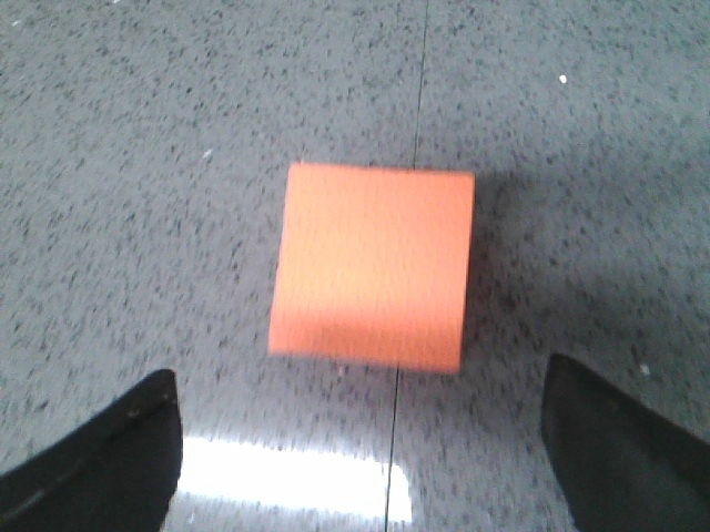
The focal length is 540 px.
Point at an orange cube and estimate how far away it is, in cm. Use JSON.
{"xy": [374, 265], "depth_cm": 17.2}
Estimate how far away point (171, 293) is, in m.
0.243
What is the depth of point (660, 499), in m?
0.075
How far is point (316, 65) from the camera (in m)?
0.254
